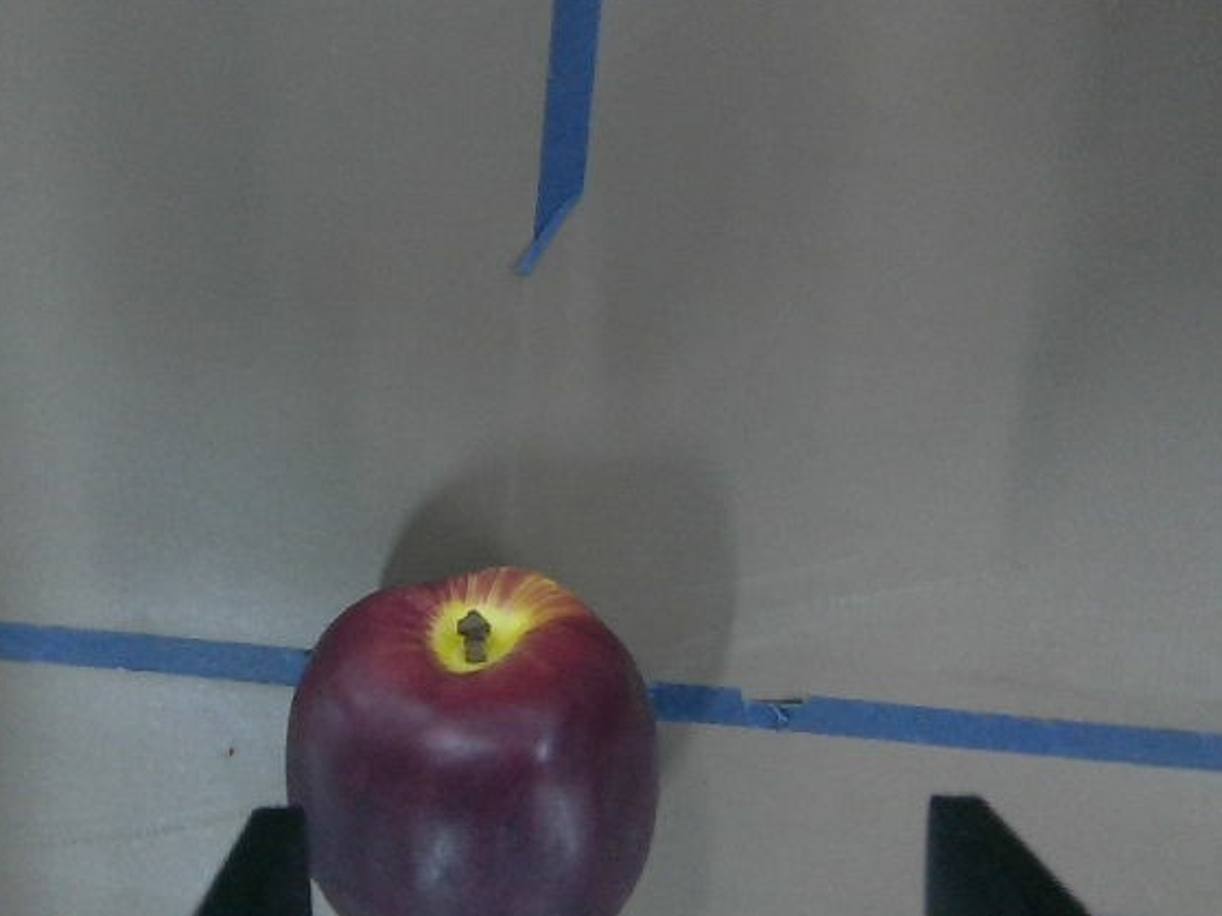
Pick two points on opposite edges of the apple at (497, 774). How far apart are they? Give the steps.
Actual span ≈ 7.2 cm
Endpoints: (287, 774), (656, 774)
Apparent span = 656 - 287 = 369 px
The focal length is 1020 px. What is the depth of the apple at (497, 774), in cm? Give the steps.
Depth = focal length · actual span / apparent span = 1020 · 7.2 / 369 = 19.9 cm
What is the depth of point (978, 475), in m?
0.229
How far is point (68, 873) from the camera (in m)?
0.263
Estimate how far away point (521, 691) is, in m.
0.185
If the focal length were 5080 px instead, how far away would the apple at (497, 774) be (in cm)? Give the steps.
Depth = focal length · actual span / apparent span = 5080 · 7.2 / 369 = 99.1 cm
